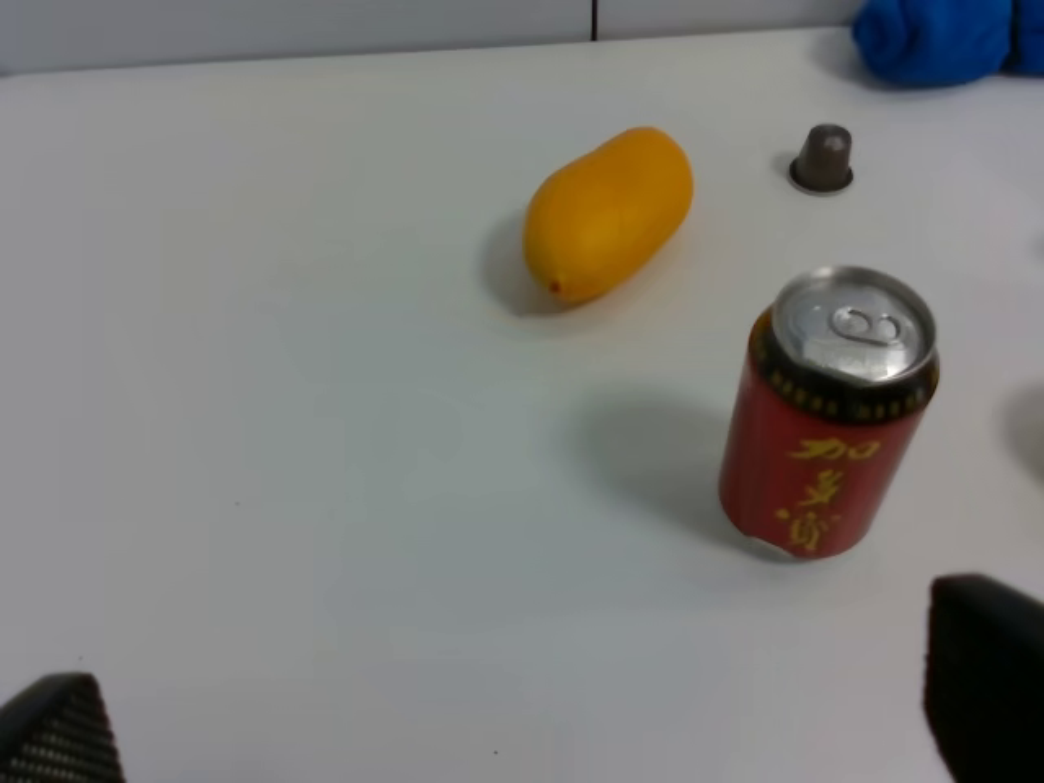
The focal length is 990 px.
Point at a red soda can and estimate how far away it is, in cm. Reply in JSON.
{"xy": [831, 416], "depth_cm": 33.5}
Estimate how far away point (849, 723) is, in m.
0.370
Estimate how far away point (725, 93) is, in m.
0.623
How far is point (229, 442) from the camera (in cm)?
45.6
